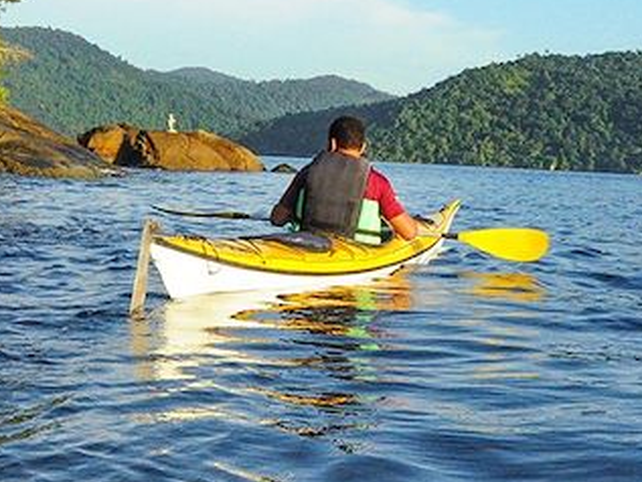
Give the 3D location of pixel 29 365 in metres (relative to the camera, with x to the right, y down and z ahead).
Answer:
(-1.84, 0.79, 6.75)

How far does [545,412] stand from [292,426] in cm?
146

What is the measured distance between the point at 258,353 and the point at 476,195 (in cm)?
3691

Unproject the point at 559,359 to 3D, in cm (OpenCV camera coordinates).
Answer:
(173, 86, 750)

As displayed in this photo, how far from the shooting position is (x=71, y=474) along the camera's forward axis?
4.56 m

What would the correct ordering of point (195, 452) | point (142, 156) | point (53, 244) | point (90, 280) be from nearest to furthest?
point (195, 452) < point (90, 280) < point (53, 244) < point (142, 156)

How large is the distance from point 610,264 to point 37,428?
1119 centimetres

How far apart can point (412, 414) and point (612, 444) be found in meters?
1.17

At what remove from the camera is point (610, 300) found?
1081 centimetres

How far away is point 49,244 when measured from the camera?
14.2m

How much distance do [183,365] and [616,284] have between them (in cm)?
703

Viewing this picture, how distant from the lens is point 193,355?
7253 mm

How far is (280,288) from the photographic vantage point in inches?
374

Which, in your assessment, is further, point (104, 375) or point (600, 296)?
point (600, 296)

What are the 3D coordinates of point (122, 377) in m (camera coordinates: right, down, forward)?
(-1.21, 0.84, 6.52)

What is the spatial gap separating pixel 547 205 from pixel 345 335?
27802 mm

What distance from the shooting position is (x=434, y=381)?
673cm

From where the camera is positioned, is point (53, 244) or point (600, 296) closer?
point (600, 296)

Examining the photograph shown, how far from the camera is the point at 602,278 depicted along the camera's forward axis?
42.6ft

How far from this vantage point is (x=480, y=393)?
6373mm

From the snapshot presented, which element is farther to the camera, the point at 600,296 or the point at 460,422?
the point at 600,296

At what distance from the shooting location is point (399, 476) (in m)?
4.66

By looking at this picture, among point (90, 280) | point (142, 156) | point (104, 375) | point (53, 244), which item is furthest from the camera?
point (142, 156)
